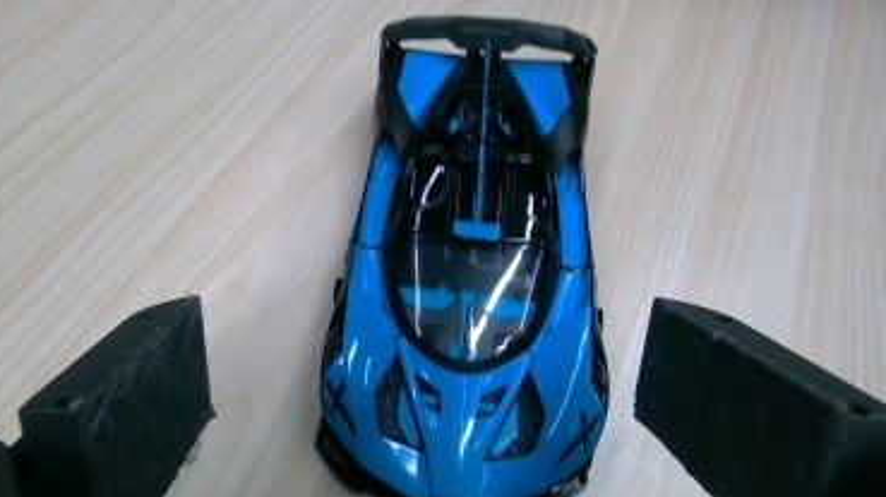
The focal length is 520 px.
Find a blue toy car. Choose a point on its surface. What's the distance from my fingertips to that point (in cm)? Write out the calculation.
Where the fingertips would meet: at (421, 323), depth ≈ 11.4 cm
Blue toy car: at (464, 366), depth ≈ 12.4 cm
Ahead = object depth − fingertip depth = 12.4 − 11.4 = 1.0 cm
Right of the fingertips ≈ 1.1 cm
Down from the fingertips ≈ 1.1 cm
Distance = √(ahead² + right² + down²) = √(1.0² + 1.1² + 1.1²) = 1.8 cm
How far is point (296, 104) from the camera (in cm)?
20.0
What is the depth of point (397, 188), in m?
0.146
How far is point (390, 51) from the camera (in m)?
0.166
